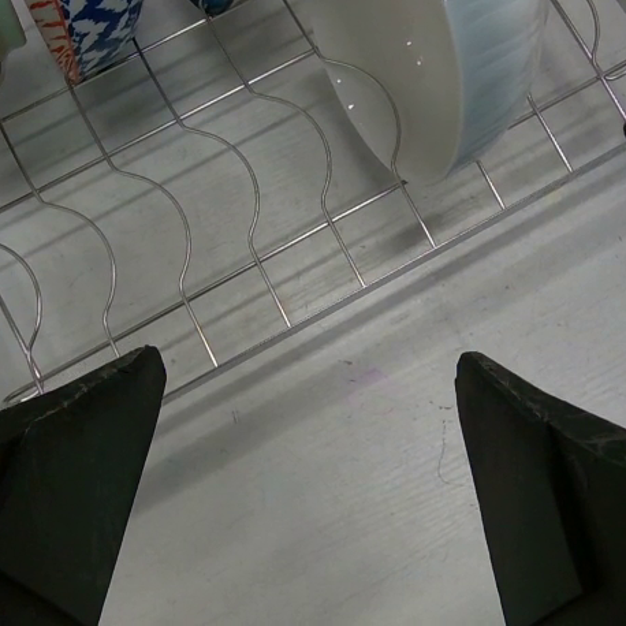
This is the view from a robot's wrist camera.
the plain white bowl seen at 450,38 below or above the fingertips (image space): Above.
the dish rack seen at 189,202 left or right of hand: Left.
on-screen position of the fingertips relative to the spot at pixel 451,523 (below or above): Above.
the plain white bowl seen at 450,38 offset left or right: Right: 43 mm.
